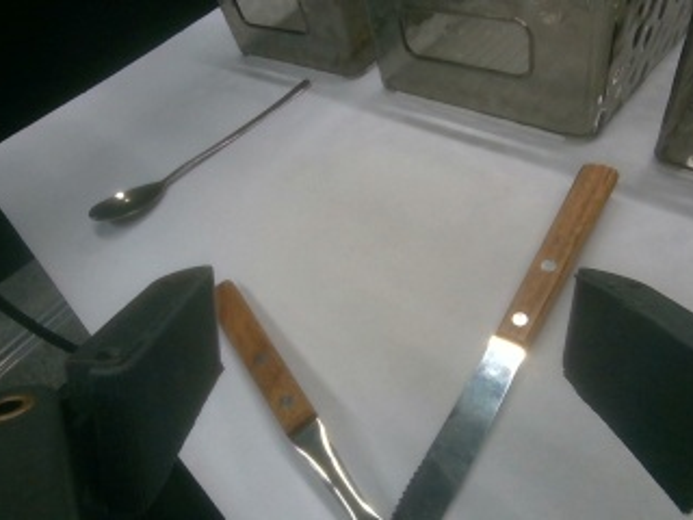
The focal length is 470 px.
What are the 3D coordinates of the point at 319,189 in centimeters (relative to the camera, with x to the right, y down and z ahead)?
(-1.6, -4.2, 27.9)

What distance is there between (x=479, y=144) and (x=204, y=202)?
0.565 feet

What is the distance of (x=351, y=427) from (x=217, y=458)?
0.185 ft

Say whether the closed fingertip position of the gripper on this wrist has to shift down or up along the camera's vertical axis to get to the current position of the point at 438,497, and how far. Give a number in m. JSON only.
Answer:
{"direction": "down", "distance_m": 0.071}

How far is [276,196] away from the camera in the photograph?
0.937ft

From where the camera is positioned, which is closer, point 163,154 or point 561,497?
point 561,497

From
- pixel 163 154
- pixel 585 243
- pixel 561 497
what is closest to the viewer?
pixel 561 497

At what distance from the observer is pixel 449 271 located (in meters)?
0.22

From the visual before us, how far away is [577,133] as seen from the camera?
0.795ft

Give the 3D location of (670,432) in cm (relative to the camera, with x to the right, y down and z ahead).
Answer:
(5.0, 2.7, 7.2)

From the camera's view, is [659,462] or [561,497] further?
[561,497]

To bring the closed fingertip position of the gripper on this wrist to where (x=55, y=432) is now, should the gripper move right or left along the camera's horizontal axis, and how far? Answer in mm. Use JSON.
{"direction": "left", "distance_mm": 43}

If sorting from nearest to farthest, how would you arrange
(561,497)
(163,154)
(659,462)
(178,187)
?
1. (659,462)
2. (561,497)
3. (178,187)
4. (163,154)

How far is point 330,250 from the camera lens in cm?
24.6

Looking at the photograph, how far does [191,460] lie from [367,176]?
0.567 feet

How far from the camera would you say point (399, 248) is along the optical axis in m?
0.23

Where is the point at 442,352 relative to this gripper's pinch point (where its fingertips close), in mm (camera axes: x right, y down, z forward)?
(30, 29, 80)

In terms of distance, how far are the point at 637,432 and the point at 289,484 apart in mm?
131

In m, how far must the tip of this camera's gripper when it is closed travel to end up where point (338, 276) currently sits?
0.12

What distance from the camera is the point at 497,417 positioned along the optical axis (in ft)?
0.56

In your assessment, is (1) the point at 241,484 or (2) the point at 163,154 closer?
(1) the point at 241,484

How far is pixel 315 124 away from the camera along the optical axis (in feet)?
1.07

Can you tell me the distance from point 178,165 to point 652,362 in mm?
323

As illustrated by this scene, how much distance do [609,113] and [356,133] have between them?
14.5 cm

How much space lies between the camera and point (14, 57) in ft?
3.35

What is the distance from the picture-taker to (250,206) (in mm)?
286

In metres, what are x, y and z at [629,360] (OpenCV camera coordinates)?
(0.049, 0.017, 0.081)
